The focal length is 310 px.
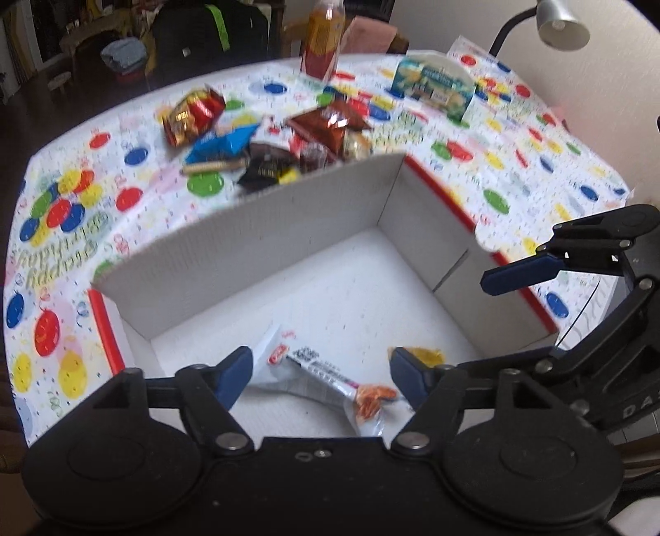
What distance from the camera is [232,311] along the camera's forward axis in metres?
0.275

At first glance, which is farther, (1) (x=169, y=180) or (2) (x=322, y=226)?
(1) (x=169, y=180)

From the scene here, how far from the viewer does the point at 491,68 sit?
0.626 metres

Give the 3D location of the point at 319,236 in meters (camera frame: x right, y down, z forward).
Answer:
(-0.004, -0.042, 0.292)

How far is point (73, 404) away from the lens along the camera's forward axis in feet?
0.658

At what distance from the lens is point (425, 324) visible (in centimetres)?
29.6

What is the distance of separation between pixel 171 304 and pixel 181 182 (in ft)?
0.610

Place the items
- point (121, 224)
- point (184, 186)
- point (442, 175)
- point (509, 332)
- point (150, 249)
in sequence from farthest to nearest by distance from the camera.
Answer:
point (442, 175)
point (184, 186)
point (121, 224)
point (509, 332)
point (150, 249)

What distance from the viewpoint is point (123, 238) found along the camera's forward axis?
29.3 centimetres

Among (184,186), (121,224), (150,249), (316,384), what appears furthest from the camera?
(184,186)

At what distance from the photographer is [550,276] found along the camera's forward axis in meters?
0.154

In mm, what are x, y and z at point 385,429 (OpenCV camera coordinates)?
(53, 130, 242)

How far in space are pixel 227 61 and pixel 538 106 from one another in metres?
1.751

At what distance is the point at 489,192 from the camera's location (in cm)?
42.0

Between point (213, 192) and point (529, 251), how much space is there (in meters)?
0.437

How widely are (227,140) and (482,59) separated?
0.801 metres

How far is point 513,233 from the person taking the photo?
15.25 inches

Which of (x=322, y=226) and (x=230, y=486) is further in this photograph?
(x=322, y=226)

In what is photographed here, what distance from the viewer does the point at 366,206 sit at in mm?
297

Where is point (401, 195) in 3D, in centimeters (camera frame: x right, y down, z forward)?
(7.6, -8.4, 29.0)

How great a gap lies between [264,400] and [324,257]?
0.154 m

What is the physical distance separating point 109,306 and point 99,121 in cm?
46.5

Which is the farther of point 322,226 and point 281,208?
point 322,226
